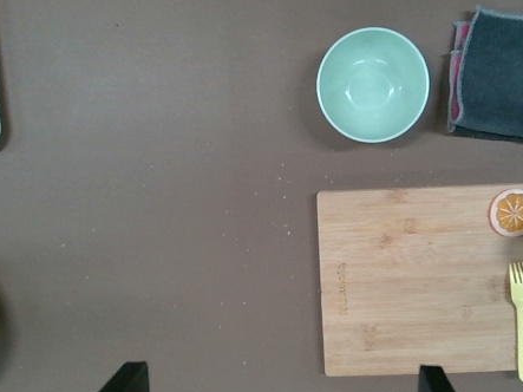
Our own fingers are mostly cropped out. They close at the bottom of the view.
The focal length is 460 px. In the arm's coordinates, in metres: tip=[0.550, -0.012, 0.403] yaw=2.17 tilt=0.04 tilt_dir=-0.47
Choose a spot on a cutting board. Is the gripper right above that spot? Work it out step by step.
Cutting board: pixel (433, 279)
Going straight down, the gripper lands at: (318, 215)
Offset right in the picture ≈ 0.141 m
Offset up in the picture ≈ -0.081 m
Picture right, in the arm's axes = (cos(yaw), sin(yaw)) = (cos(2.17), sin(2.17)) = (-0.564, 0.826)
Picture up, in the arm's axes = (-sin(yaw), cos(yaw)) = (-0.826, -0.564)
Move = offset right × picture right + offset up × picture up = 0.141 × (-0.564, 0.826) + (-0.081) × (-0.826, -0.564) = (-0.013, 0.162) m
Goal = tip + move = (0.550, -0.012) + (-0.013, 0.162) = (0.537, 0.150) m
Distance to move = √((-0.013)² + 0.162²) = 0.163 m
Lined up (within 0.02 m)? 0.163 ≥ 0.02, so no
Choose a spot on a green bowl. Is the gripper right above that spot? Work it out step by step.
Green bowl: pixel (371, 83)
Going straight down, the gripper lands at: (318, 215)
Offset right in the picture ≈ 0.063 m
Offset up in the picture ≈ 0.153 m
Picture right, in the arm's axes = (cos(yaw), sin(yaw)) = (cos(2.17), sin(2.17)) = (-0.564, 0.826)
Picture up, in the arm's axes = (-sin(yaw), cos(yaw)) = (-0.826, -0.564)
Move = offset right × picture right + offset up × picture up = 0.063 × (-0.564, 0.826) + 0.153 × (-0.826, -0.564) = (-0.162, -0.034) m
Goal = tip + move = (0.550, -0.012) + (-0.162, -0.034) = (0.388, -0.046) m
Distance to move = √((-0.162)² + (-0.034)²) = 0.166 m
Lined up (within 0.02 m)? 0.166 ≥ 0.02, so no
